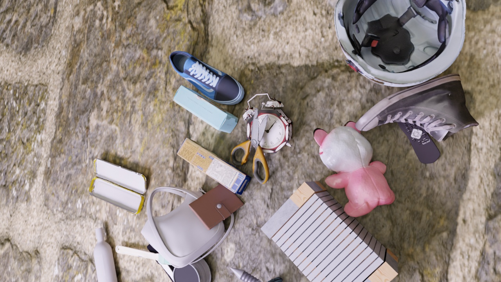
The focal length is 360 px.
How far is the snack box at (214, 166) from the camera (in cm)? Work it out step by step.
Edges: (181, 146), (245, 187)
Actual size across the view ≈ 20.5 cm
Size in pixels = √((245 - 181)² + (187 - 146)²) = 76 px
Distance = focal length · actual size / size in pixels = 360 · 20.5 / 76 = 97.1 cm
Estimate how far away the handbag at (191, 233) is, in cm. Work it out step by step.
Edges: (151, 192), (216, 247)
Actual size across the view ≈ 22.8 cm
Size in pixels = √((216 - 151)² + (247 - 192)²) = 85 px
Distance = focal length · actual size / size in pixels = 360 · 22.8 / 85 = 96.6 cm
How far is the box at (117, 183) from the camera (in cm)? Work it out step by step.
Edges: (91, 179), (144, 199)
Actual size across the view ≈ 17.2 cm
Size in pixels = √((144 - 91)² + (199 - 179)²) = 57 px
Distance = focal length · actual size / size in pixels = 360 · 17.2 / 57 = 108.6 cm
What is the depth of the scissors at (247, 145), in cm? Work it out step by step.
Edges: (256, 108), (258, 181)
Actual size across the view ≈ 18.2 cm
Size in pixels = √((258 - 256)² + (181 - 108)²) = 73 px
Distance = focal length · actual size / size in pixels = 360 · 18.2 / 73 = 89.8 cm
